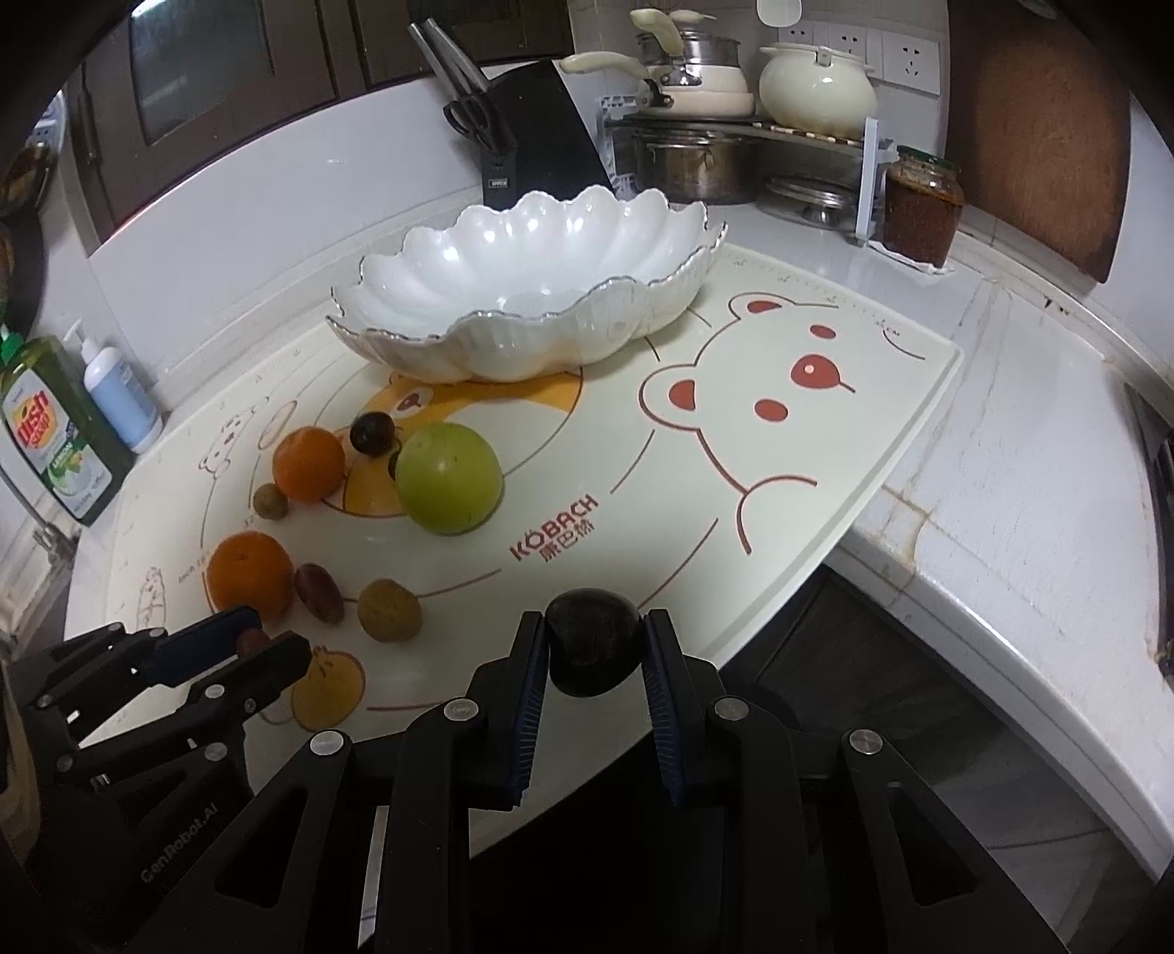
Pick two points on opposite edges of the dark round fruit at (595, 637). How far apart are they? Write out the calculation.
Actual span ≈ 2.8 cm
Opposite edges: (592, 588), (599, 695)
Span in pixels = sqrt((599 - 592)^2 + (695 - 588)^2) = 107 px
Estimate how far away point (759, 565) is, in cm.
17.7
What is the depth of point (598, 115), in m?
0.478
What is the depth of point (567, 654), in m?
0.106
